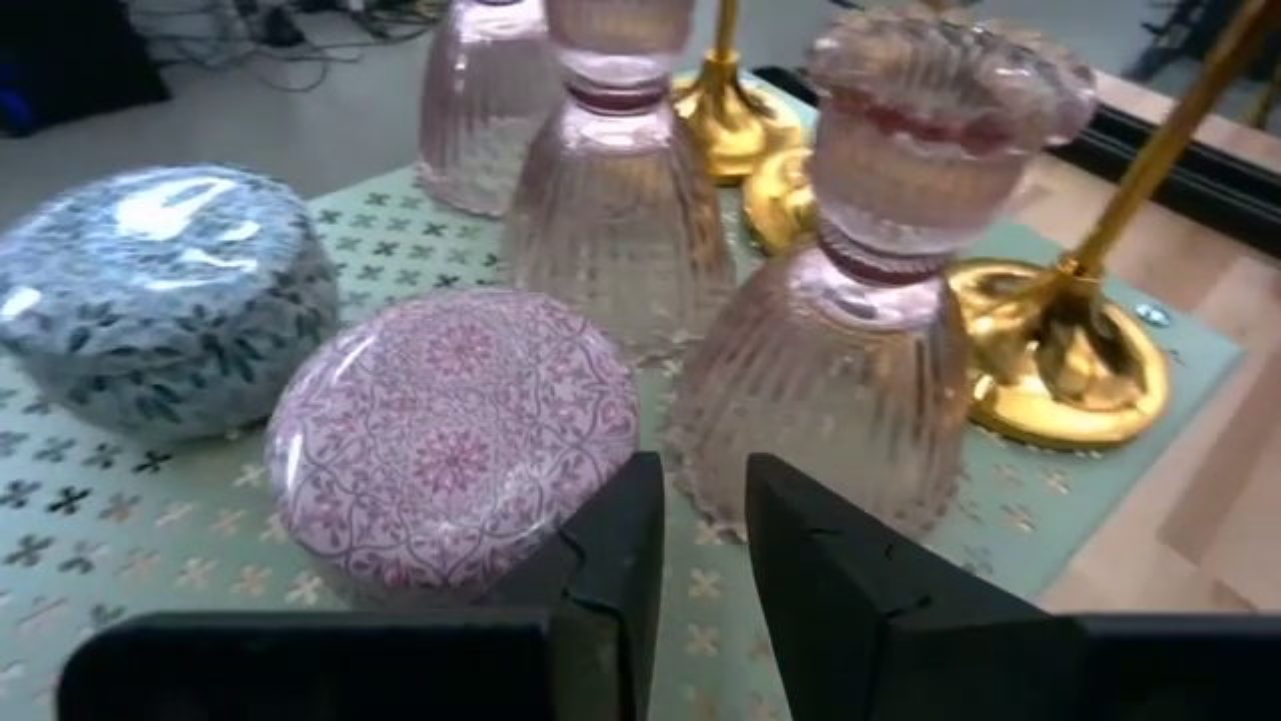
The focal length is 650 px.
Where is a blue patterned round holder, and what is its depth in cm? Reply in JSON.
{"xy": [171, 289], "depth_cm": 12.1}
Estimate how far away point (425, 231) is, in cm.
20.1
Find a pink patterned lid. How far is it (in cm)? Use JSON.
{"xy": [451, 431], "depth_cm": 9.4}
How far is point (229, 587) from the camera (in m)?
0.126
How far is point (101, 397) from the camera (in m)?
0.123
